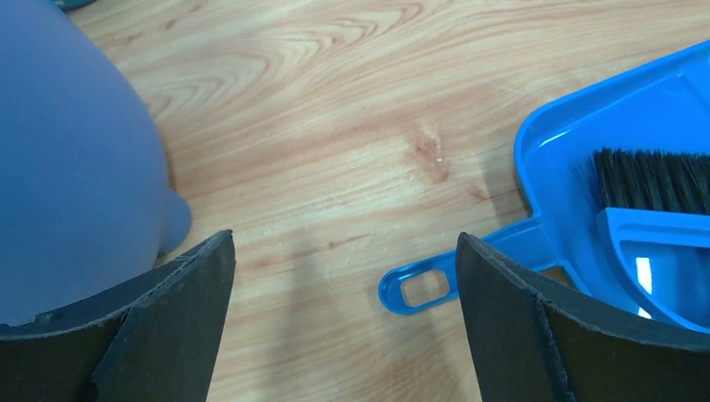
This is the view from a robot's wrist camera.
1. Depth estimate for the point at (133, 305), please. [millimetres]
80 millimetres.
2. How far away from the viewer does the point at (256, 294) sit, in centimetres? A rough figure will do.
21 centimetres, roughly.
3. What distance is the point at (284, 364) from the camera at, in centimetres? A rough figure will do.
Maybe 19 centimetres.
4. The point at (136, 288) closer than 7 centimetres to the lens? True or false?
false
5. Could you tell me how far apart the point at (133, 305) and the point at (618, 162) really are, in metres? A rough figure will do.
Around 0.19 metres.
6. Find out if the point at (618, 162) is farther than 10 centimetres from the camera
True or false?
true
